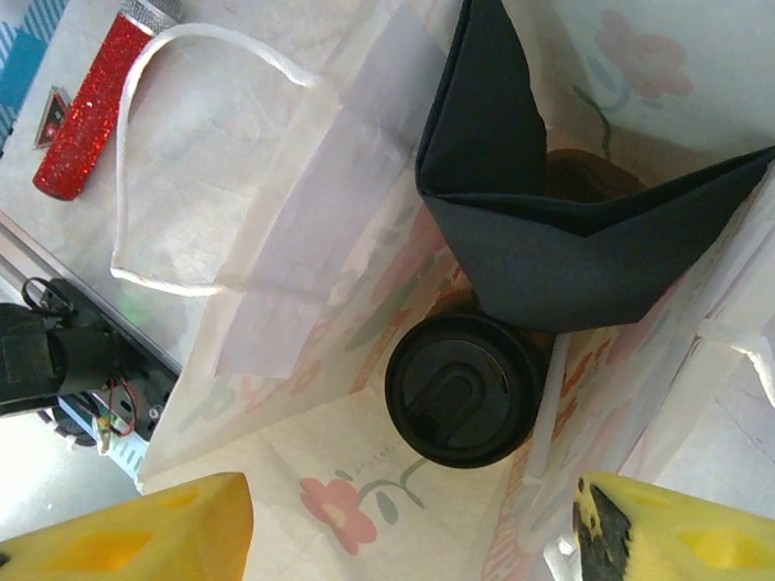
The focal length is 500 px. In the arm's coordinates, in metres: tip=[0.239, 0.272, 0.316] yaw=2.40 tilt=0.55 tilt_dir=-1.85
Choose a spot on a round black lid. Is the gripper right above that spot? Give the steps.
Round black lid: at (464, 378)
Going straight down, the gripper lands at: (500, 386)
Error right in the image ≈ -0.018 m
Error up in the image ≈ 0.004 m
Image right, in the arm's axes = (cos(yaw), sin(yaw)) = (cos(2.40), sin(2.40)) = (-0.737, 0.675)
Image up, in the arm's axes = (-sin(yaw), cos(yaw)) = (-0.675, -0.737)
Move = error right × image right + error up × image up = -0.018 × (-0.737, 0.675) + 0.004 × (-0.675, -0.737) = (0.011, -0.015) m
Goal = tip + move = (0.239, 0.272) + (0.011, -0.015) = (0.250, 0.257) m
Distance to move = √(0.011² + (-0.015)²) = 0.019 m
Lined up (within 0.02 m)? 0.019 < 0.02, so yes
